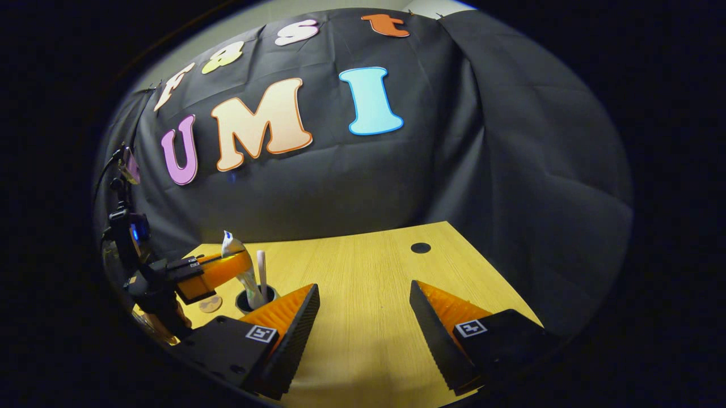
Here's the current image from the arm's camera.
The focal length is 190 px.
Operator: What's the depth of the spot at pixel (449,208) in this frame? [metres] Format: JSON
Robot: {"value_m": 0.567}
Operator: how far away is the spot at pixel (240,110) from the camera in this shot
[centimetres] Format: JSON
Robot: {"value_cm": 41.9}
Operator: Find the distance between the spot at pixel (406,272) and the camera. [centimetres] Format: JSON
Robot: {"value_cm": 35.9}
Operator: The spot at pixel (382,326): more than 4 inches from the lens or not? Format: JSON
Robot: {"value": true}
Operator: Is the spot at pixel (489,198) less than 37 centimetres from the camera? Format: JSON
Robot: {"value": false}
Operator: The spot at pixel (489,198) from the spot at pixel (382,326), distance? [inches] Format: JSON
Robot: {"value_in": 22.2}
